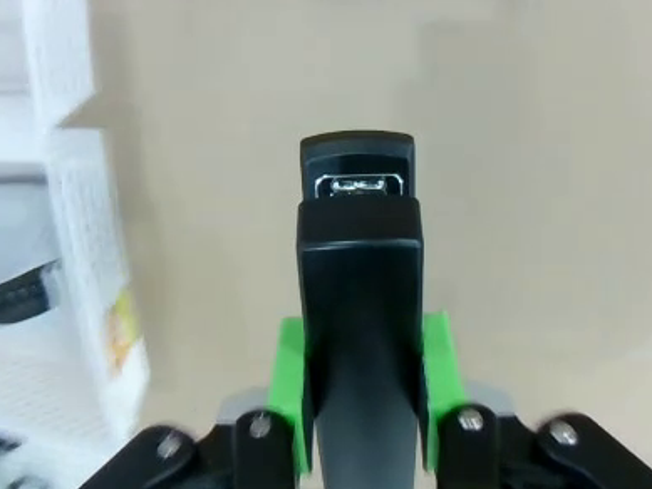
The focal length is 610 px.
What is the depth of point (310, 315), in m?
0.124
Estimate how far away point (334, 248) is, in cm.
11.8
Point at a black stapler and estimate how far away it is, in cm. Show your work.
Pixel: (361, 262)
Edge pixels: (306, 328), (421, 324)
Size in pixels = √((421 − 306)² + (328 − 324)²) = 115 px
Actual size ≈ 2.4 cm
Distance = focal length × actual size / size in pixels = 610 × 2.4 / 115 = 12.7 cm
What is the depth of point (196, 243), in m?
0.364
